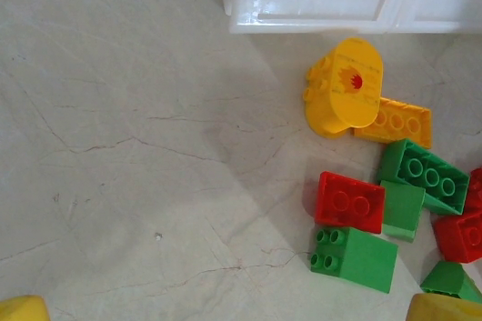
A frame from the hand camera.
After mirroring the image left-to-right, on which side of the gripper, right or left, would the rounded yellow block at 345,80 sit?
left
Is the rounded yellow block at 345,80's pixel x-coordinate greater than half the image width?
yes
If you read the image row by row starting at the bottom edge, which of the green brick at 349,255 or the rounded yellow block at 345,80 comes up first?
the green brick
